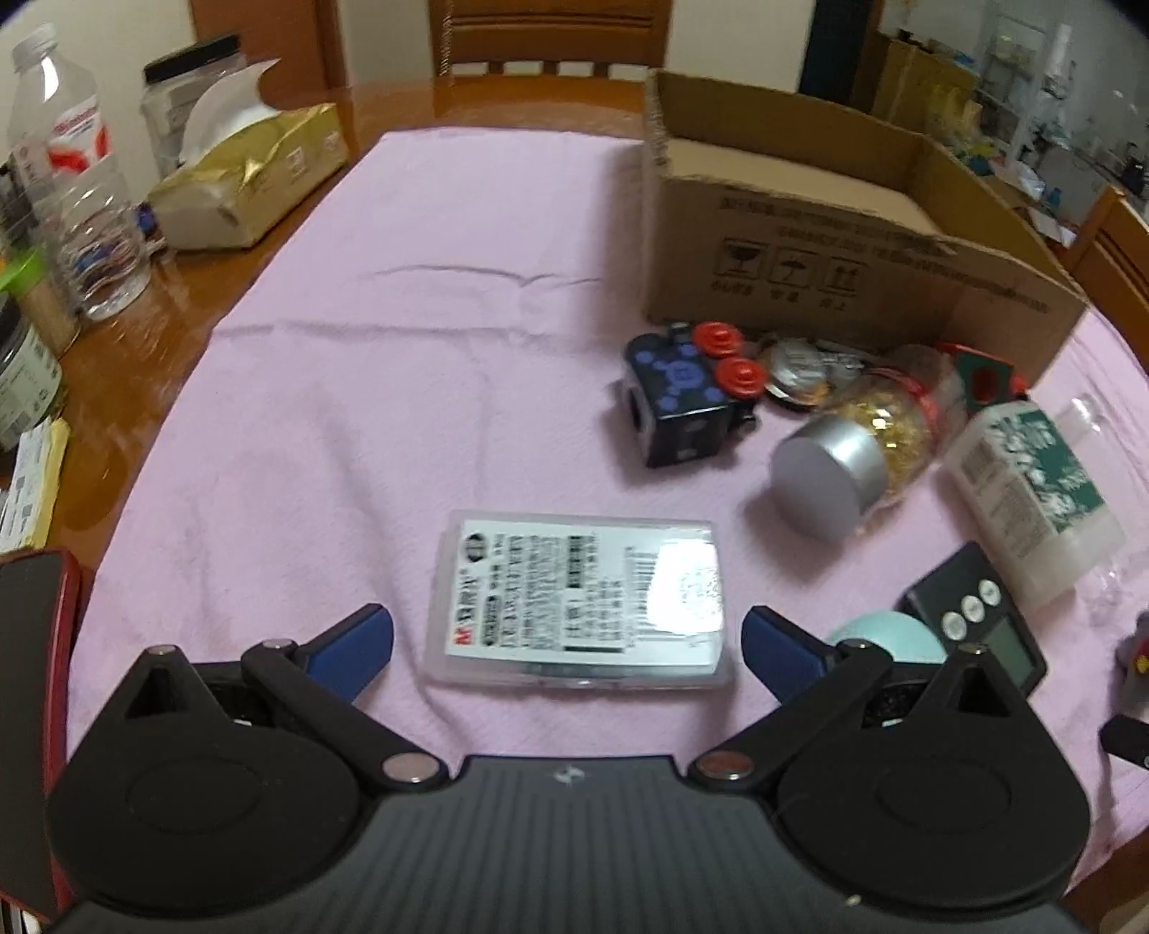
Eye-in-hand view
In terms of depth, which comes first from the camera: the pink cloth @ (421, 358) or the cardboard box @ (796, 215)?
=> Going with the cardboard box.
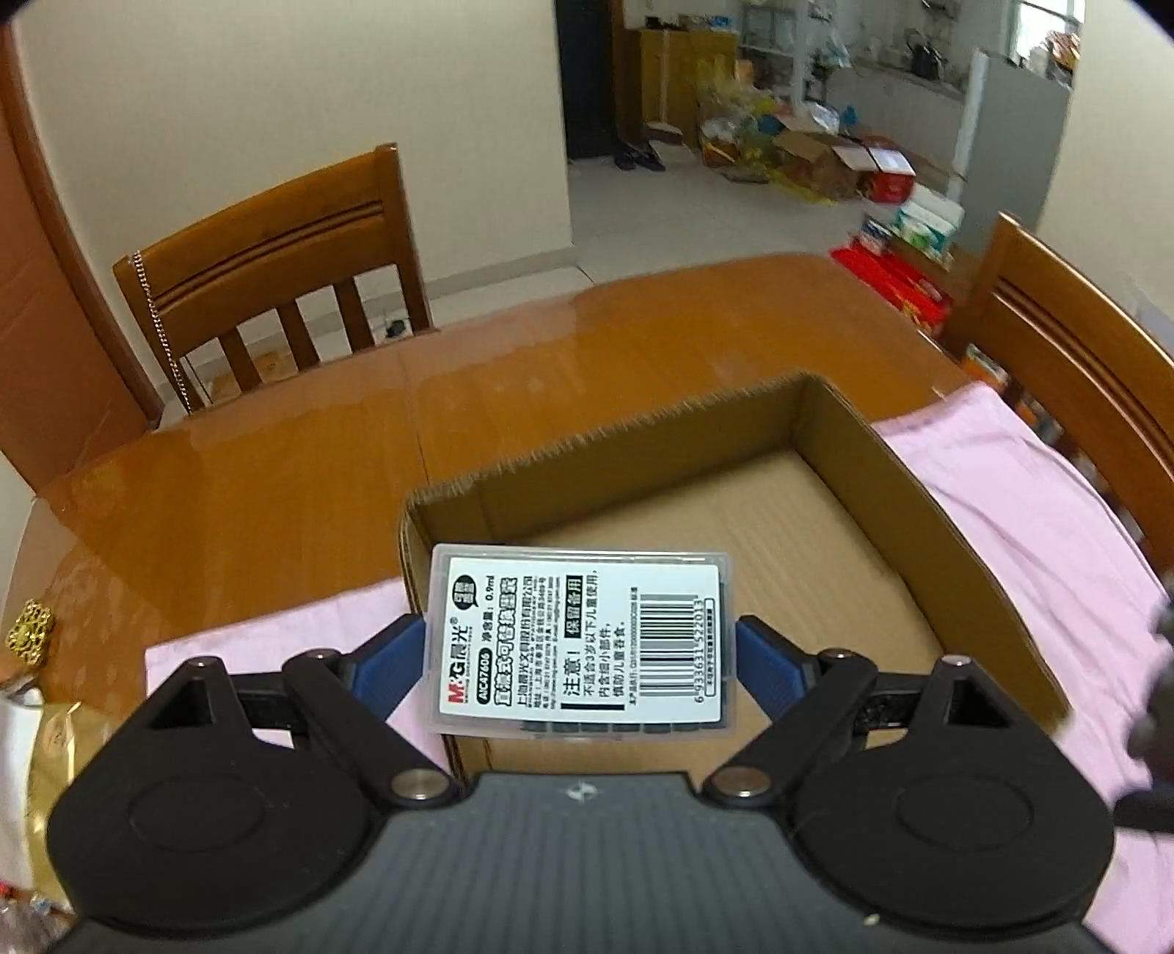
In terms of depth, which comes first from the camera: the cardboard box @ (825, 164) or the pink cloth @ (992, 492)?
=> Going with the pink cloth.
